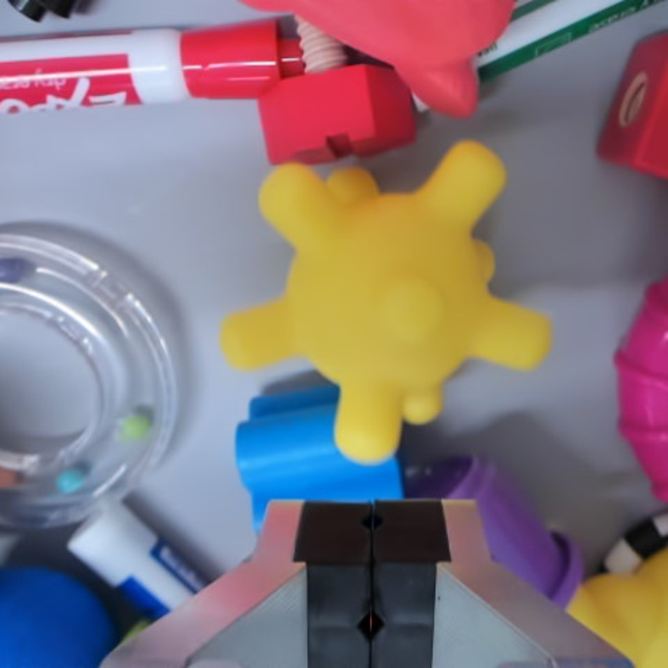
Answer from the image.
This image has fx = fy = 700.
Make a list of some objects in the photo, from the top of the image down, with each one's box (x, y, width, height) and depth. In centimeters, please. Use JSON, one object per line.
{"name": "red wooden block", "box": [259, 65, 157, 99], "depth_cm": 16.0}
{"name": "yellow spiky rubber toy", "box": [221, 142, 330, 321], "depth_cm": 14.0}
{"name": "blue plastic toy", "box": [237, 385, 167, 147], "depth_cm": 17.9}
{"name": "purple plastic cup", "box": [406, 456, 177, 151], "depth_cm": 18.0}
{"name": "blue marker", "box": [68, 504, 138, 115], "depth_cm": 20.4}

